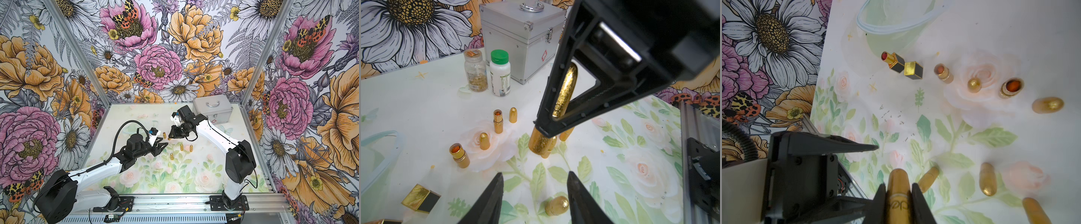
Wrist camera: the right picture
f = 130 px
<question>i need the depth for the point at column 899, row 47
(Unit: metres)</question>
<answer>0.292 m.</answer>
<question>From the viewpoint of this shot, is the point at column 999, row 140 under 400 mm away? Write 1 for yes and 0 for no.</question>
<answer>1</answer>
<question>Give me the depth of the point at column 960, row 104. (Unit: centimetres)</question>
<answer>22.3 cm.</answer>
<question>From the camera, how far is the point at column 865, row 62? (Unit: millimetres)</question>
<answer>357 mm.</answer>
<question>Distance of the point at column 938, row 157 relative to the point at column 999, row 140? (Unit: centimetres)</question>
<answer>10.1 cm.</answer>
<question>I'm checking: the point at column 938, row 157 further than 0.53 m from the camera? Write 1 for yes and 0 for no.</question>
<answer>0</answer>
